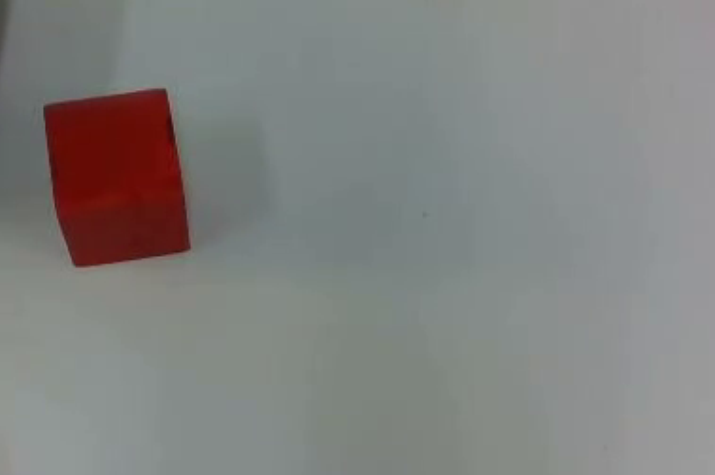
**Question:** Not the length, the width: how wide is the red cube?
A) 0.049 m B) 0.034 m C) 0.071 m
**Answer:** A

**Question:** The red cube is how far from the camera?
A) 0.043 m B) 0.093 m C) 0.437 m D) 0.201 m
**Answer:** C

